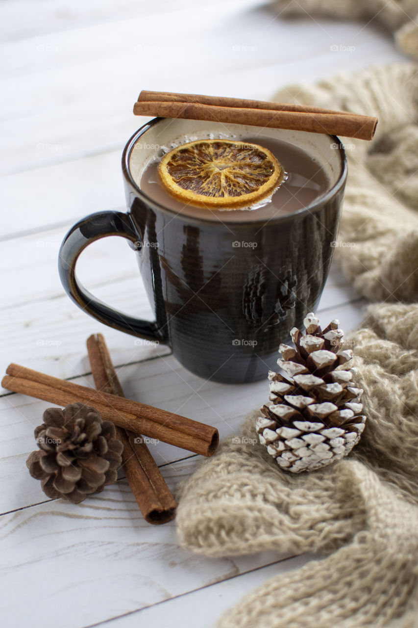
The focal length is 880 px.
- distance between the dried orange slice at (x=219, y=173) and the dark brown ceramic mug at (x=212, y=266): 4.8 centimeters
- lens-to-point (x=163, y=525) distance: 34.6 centimeters
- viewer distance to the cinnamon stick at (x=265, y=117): 36.5 centimeters
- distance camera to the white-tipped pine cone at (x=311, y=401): 33.4 centimeters
